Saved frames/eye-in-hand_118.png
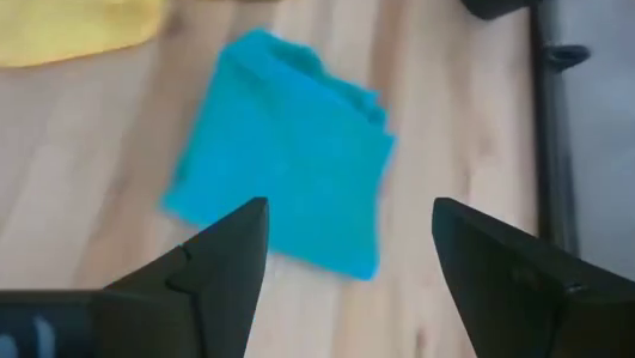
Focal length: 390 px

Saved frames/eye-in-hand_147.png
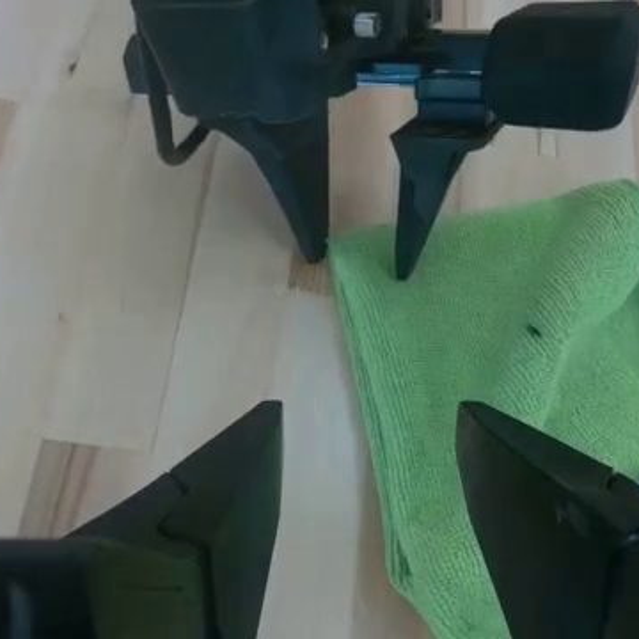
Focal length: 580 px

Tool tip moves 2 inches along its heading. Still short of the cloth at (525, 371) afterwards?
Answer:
yes
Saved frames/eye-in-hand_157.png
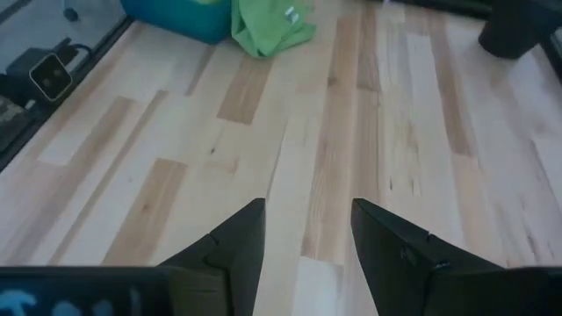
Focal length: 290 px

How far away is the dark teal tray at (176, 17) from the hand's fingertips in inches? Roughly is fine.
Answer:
~17 inches
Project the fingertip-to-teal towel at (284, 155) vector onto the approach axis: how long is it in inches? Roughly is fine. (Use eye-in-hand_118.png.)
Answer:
~7 inches
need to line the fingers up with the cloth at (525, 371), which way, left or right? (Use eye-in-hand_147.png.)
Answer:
right
